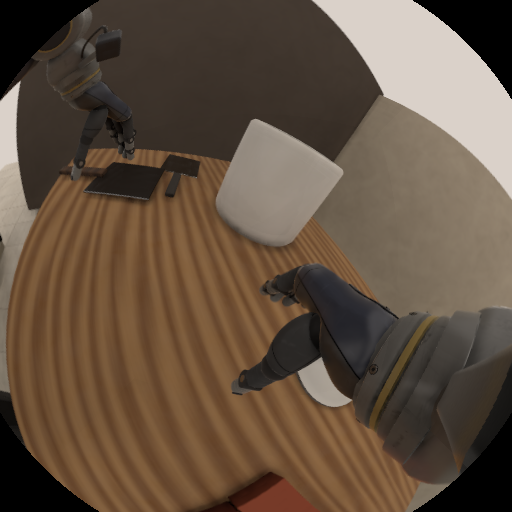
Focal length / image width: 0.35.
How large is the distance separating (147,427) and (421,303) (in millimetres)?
2707

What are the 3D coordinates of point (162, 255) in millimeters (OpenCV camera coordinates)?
(-227, -1, 400)

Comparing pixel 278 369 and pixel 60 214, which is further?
pixel 60 214

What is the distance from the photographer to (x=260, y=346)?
1.181 ft

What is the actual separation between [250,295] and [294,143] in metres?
0.399

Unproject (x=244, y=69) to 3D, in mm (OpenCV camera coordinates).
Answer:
(-98, -1592, 950)

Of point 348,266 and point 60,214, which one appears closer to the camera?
point 60,214

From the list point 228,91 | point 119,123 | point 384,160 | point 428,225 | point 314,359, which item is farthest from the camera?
point 384,160

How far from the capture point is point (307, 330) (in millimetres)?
88

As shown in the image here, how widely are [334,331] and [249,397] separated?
311mm

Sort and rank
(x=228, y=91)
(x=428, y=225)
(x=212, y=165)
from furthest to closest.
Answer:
(x=428, y=225) > (x=228, y=91) > (x=212, y=165)

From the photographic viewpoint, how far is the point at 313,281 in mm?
111

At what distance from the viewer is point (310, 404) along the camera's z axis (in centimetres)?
29.7

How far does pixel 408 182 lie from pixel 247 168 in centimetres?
235.7

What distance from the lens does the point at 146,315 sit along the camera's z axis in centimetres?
29.1

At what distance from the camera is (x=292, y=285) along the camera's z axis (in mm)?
153

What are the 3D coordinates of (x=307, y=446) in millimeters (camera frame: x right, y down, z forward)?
(109, 403, 217)

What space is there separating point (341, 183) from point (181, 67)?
2.493 metres

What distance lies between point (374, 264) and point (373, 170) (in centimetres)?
131.2

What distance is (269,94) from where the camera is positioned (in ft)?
4.074

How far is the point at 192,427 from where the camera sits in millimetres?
190

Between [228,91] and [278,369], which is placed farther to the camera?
[228,91]

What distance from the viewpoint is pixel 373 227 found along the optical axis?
208.1cm
